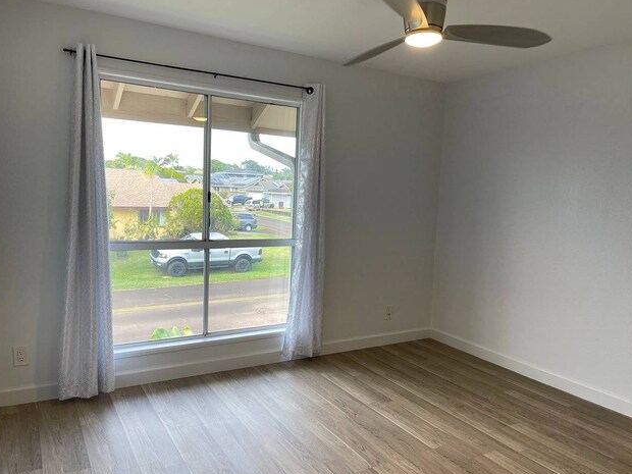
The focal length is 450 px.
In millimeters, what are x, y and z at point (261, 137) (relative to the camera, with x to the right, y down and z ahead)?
(-431, -790, 3600)

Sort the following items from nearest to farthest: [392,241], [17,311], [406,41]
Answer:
1. [406,41]
2. [17,311]
3. [392,241]

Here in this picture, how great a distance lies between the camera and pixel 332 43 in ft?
10.8

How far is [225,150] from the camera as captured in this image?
3446 mm

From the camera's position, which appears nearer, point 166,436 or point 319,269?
point 166,436

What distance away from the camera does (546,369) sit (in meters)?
3.52

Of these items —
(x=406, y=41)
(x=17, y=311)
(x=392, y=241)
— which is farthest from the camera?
(x=392, y=241)

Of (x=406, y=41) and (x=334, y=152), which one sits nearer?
(x=406, y=41)

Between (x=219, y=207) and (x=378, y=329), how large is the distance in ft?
6.21

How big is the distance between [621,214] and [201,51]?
3.09 meters

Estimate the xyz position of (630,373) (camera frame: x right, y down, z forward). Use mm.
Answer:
(2099, 912, 3017)

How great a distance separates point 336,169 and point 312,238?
2.11ft

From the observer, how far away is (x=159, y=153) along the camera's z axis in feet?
10.6

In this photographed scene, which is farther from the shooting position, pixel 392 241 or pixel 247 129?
pixel 392 241

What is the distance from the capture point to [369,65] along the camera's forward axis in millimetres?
3842

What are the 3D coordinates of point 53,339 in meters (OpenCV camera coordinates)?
(-1.69, 0.66, 2.92)

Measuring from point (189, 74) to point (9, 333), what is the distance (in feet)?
6.67

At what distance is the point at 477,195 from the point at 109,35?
313 cm

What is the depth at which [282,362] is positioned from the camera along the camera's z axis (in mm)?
3732

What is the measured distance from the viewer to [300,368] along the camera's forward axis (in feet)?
11.9

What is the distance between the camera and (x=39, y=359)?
2.90m

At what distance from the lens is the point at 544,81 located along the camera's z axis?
349cm

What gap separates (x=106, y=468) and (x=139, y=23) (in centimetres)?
265
